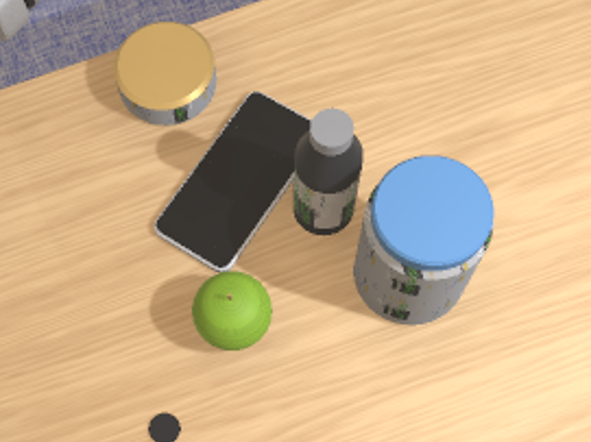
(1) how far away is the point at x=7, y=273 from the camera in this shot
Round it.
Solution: Estimated at 78 centimeters.
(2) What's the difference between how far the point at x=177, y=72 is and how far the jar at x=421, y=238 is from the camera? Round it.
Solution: I'd say 16 centimeters.
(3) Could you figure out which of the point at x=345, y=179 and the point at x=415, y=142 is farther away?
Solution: That would be the point at x=415, y=142.
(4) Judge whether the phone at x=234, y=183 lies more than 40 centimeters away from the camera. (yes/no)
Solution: Yes
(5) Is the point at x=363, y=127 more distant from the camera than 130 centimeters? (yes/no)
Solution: No
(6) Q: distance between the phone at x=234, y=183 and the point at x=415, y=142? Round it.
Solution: Roughly 16 centimeters.
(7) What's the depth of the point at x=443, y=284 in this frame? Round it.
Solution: Depth: 68 centimeters.
